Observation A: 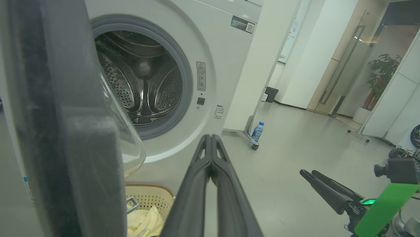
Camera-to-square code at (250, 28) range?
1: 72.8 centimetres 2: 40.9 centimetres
2: 40.9 centimetres
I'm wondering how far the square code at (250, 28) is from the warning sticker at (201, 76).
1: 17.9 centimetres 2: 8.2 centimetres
1: 17.9 centimetres
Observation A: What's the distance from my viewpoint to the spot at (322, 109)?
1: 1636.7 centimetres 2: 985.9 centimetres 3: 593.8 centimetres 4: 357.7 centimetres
4: 357.7 centimetres
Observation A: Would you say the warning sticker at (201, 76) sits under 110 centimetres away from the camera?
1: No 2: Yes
2: Yes
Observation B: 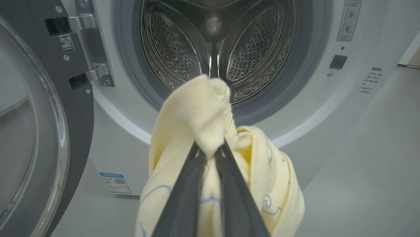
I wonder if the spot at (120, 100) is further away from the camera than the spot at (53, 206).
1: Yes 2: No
1: Yes
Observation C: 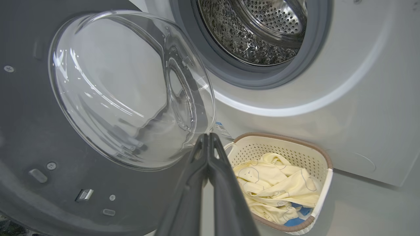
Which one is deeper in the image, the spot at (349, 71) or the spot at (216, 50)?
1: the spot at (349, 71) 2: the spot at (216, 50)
2: the spot at (216, 50)
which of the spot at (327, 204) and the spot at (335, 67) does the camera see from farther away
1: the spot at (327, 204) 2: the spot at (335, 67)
1: the spot at (327, 204)
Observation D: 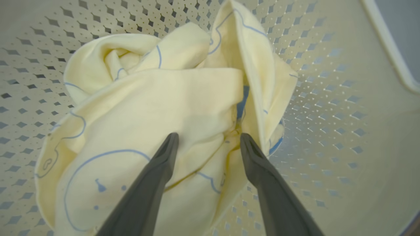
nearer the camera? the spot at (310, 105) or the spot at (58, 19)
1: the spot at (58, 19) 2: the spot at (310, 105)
1: the spot at (58, 19)
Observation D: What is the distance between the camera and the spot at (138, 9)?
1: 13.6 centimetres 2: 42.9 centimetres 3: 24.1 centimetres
1: 13.6 centimetres
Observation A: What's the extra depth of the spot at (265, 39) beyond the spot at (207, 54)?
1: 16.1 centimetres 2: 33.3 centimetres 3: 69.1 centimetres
3: 69.1 centimetres
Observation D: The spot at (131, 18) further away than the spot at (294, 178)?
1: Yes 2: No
2: No
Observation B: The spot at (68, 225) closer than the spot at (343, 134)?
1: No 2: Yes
1: No
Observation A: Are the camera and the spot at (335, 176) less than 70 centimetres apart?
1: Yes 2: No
2: No
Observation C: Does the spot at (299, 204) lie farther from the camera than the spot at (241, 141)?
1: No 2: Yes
1: No
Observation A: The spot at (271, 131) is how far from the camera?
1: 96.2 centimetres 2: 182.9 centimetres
2: 182.9 centimetres
